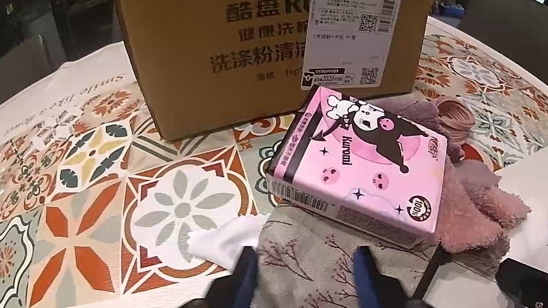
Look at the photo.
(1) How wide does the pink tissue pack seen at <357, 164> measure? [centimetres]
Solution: About 6.6 cm
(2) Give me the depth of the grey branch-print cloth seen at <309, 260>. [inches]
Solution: About 4.5 in
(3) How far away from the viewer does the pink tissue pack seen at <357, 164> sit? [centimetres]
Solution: About 10.7 cm
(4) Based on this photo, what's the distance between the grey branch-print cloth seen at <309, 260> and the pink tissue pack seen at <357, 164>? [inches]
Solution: About 1.7 in
